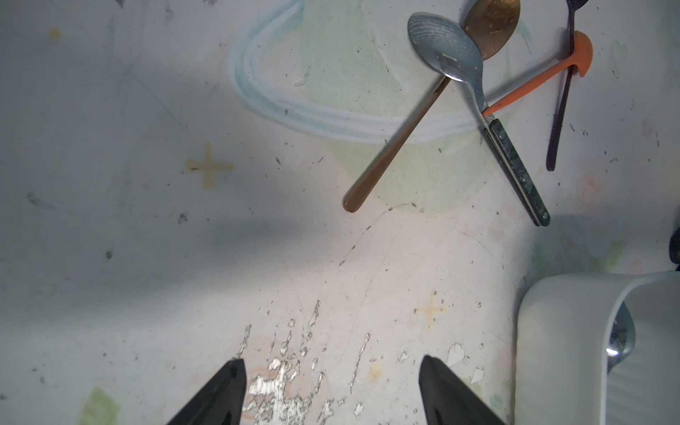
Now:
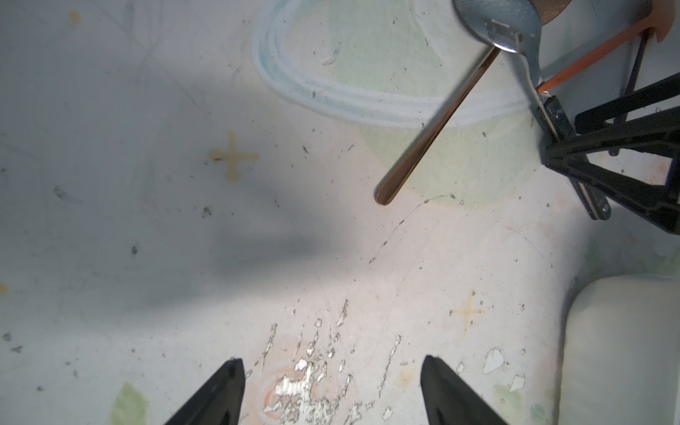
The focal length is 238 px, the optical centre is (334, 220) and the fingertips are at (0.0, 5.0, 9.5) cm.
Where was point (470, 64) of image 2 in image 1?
[426, 90]
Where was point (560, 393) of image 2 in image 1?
[515, 383]
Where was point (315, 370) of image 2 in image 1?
[288, 369]
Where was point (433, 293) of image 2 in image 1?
[399, 292]
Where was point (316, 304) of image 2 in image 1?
[289, 304]
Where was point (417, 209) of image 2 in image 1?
[382, 216]
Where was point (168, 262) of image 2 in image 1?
[143, 266]
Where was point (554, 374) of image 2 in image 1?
[509, 366]
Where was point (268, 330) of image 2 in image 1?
[243, 331]
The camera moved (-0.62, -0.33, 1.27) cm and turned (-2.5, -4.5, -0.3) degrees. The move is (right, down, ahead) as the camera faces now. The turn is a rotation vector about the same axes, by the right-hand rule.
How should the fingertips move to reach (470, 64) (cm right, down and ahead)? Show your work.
In image 1: (426, 90)
Lens distortion: small
Without the rotation = (426, 90) rotated by (2.5, 4.5, 0.3) degrees = (452, 72)
Shift in x = 452 - 470 = -18 px
Pixels from centre = 452 - 334 = 118 px
Depth = (focal length * move right - pixels from centre * move ahead) / shift = (238 * (-0.62) - 118 * 1.27) / (-18) = (-147.56 - 149.86) / (-18) = -297.42 / (-18) = 16.5 cm
Right of the camera ≈ 9.4 cm
Down from the camera ≈ -10.1 cm
Offset = (right, down, depth) - fingertips = (9.4, -10.1, 16.5) - (0.0, 5.0, 9.5) = (9.4, -15.1, 7.0) cm
Between the fingers? no
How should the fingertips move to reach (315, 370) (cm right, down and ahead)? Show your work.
In image 1: (288, 369)
Lens distortion: small
Without the rotation = (288, 369) rotated by (2.5, 4.5, 0.3) degrees = (307, 353)
Shift in y = 353 - 370 = -17 px
Pixels from centre = 353 - 220 = 133 px
Depth = (focal length * move down - pixels from centre * move ahead) / shift = (238 * (-0.33) - 133 * 1.27) / (-17) = (-78.54 - 168.91) / (-17) = -247.45 / (-17) = 14.6 cm
Right of the camera ≈ -1.2 cm
Down from the camera ≈ 8.6 cm
Offset = (right, down, depth) - fingertips = (-1.2, 8.6, 14.6) - (0.0, 5.0, 9.5) = (-1.2, 3.6, 5.1) cm
Between the fingers? no
